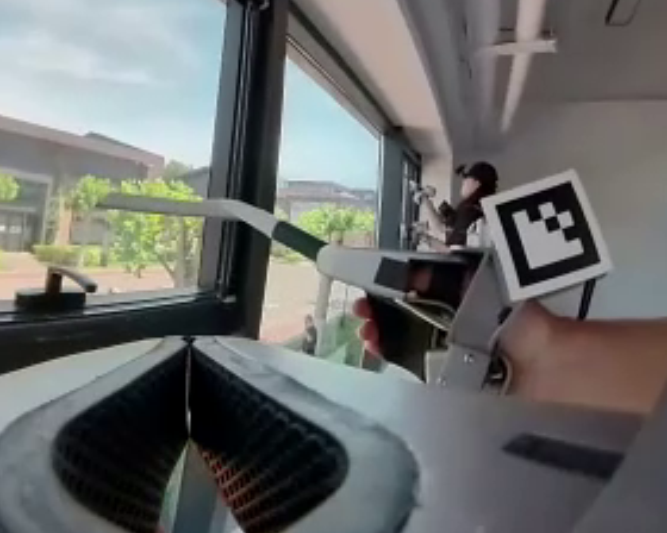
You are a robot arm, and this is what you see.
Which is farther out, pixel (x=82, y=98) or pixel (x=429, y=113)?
pixel (x=429, y=113)

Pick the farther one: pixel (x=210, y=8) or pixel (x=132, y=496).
pixel (x=210, y=8)

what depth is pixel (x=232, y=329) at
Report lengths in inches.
33.2

